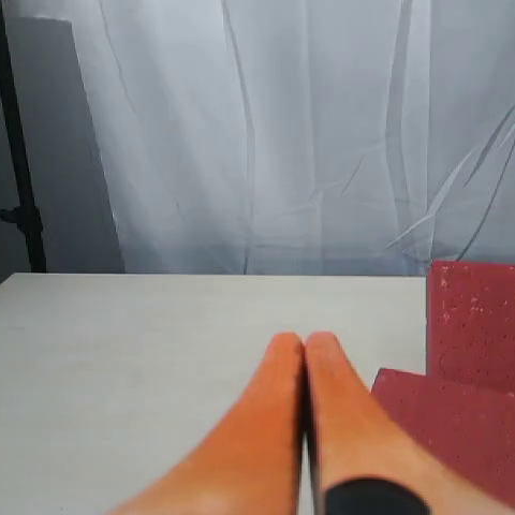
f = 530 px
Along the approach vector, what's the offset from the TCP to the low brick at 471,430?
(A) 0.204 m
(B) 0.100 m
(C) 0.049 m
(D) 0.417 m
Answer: A
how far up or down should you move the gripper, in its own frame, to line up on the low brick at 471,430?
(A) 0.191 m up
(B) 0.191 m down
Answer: B
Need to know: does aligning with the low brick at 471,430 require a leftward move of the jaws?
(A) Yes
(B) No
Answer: B
